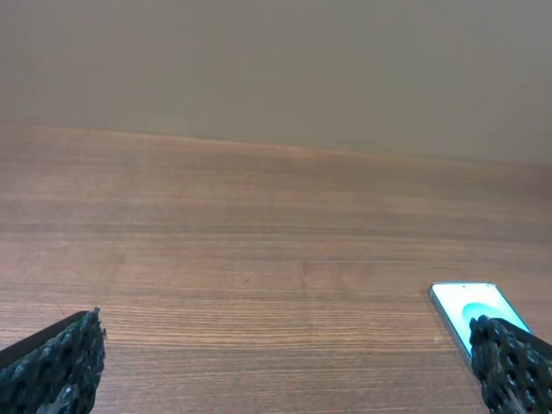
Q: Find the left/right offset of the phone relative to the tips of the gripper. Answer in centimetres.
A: right by 15.5
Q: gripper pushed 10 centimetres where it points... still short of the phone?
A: yes
